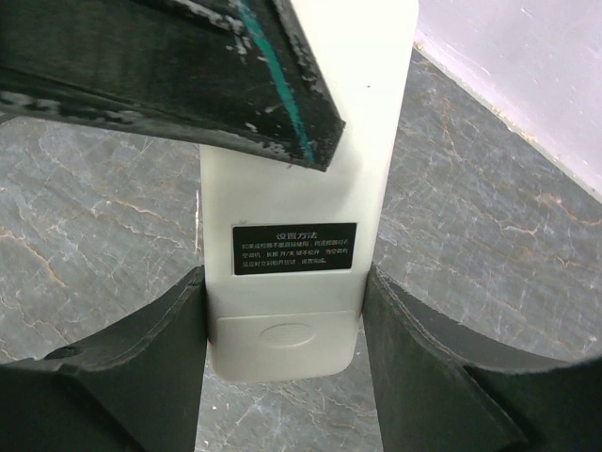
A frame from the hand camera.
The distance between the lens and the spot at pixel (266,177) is 10.8 centimetres.
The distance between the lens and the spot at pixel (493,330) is 40.6 centimetres.
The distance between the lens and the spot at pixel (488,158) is 50.2 centimetres.
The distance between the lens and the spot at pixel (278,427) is 33.7 centimetres.
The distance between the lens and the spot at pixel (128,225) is 38.9 centimetres.
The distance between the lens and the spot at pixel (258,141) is 9.3 centimetres.
